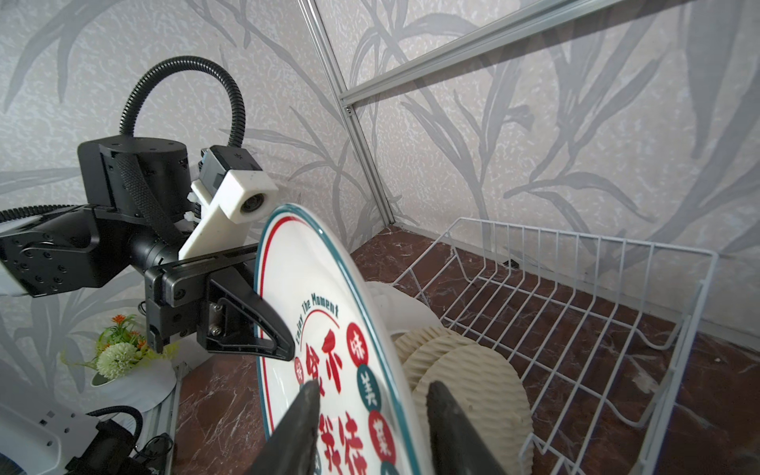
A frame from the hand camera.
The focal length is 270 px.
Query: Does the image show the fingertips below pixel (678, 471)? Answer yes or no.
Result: No
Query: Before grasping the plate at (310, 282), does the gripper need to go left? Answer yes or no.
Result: Yes
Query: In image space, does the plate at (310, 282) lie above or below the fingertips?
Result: Above
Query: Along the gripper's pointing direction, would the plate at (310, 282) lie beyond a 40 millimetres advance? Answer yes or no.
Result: Yes
